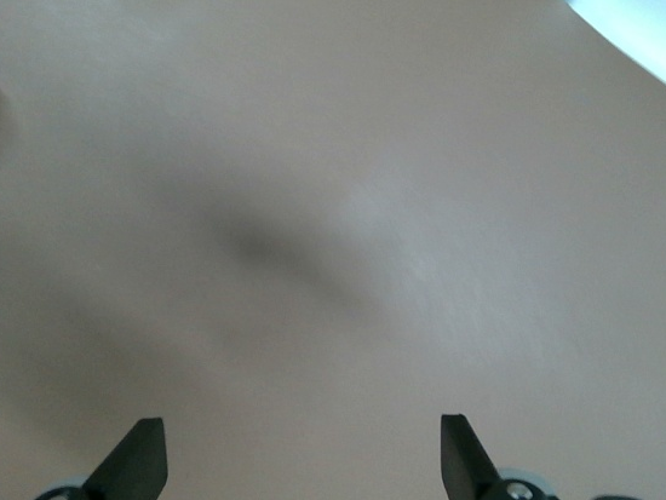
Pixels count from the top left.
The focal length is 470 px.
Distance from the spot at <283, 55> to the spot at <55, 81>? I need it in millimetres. 201 mm.
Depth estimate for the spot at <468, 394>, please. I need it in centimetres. 38.7 cm.
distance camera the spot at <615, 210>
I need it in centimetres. 37.8 cm.
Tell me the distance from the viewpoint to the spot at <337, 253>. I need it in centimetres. 39.2 cm.
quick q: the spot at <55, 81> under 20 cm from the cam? No.
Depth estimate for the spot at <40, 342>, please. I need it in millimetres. 410 mm.
